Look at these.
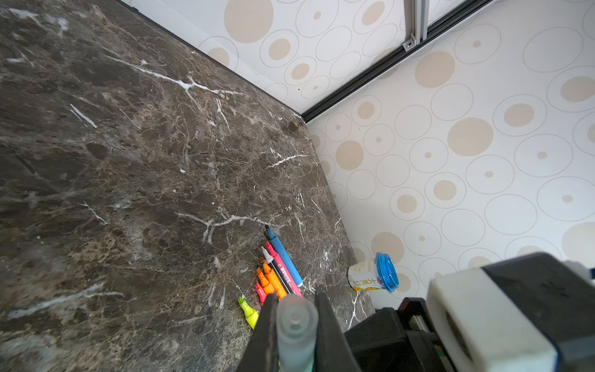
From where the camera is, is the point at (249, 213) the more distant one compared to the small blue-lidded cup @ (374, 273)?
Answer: No
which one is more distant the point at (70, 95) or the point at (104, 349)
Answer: The point at (70, 95)
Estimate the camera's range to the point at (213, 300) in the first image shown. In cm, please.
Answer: 24.8 centimeters
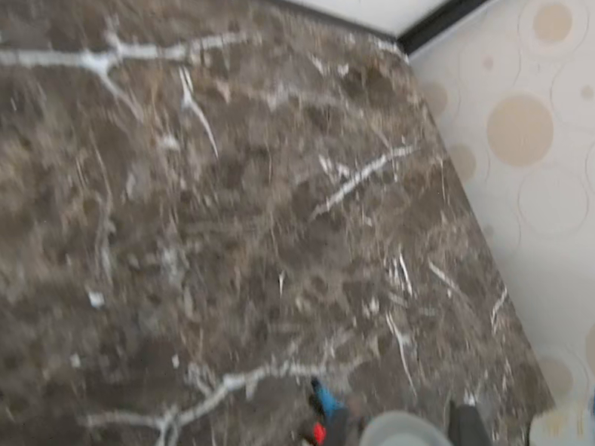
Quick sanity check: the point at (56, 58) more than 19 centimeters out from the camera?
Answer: Yes
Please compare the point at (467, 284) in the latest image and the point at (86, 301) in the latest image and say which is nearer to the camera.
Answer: The point at (86, 301) in the latest image
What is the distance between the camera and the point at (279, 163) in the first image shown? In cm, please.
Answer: 50.6 centimeters
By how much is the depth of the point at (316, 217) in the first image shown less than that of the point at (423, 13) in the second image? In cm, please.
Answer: 20.0 centimeters
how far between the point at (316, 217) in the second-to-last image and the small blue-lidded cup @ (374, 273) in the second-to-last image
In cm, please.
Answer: 19.9 centimeters
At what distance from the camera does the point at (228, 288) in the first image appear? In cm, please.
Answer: 27.1 centimeters
